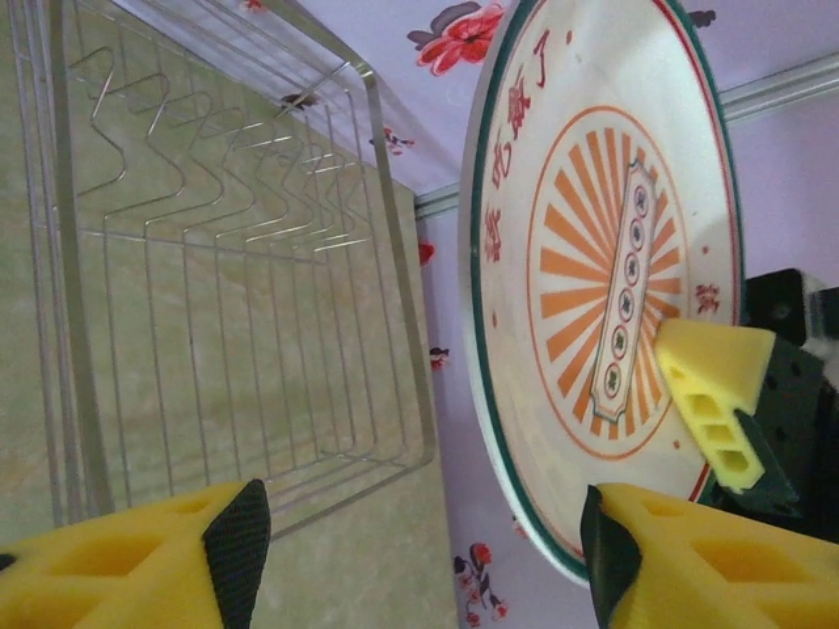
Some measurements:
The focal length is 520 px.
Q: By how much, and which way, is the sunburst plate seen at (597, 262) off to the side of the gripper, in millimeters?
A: right by 52 millimeters
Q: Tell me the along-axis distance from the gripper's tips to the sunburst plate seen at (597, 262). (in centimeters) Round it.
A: 8 centimeters
